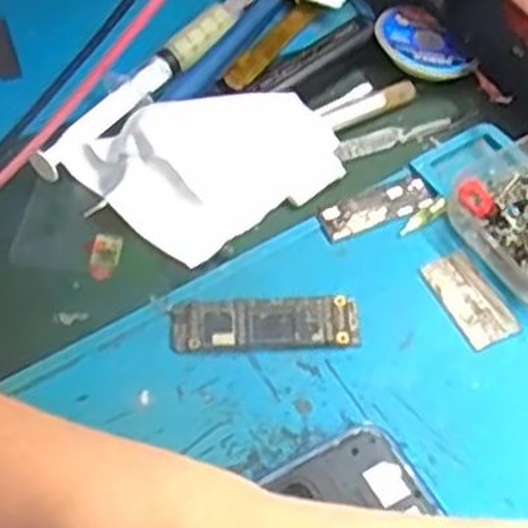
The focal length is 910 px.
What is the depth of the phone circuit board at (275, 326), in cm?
31.5
